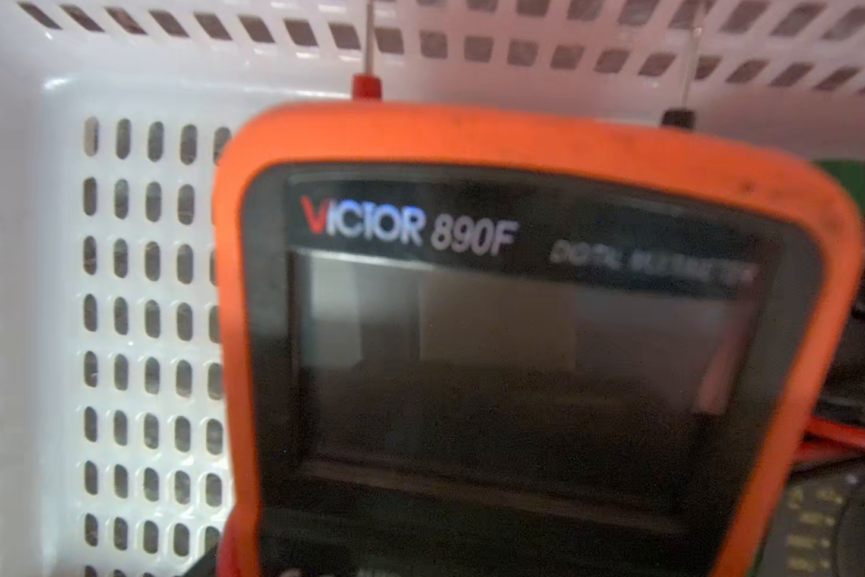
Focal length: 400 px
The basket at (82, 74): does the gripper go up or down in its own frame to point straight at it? up
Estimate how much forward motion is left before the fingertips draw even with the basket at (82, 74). ~6.1cm
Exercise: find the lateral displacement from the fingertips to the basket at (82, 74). left: 10.3cm
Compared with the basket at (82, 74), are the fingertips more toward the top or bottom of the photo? bottom
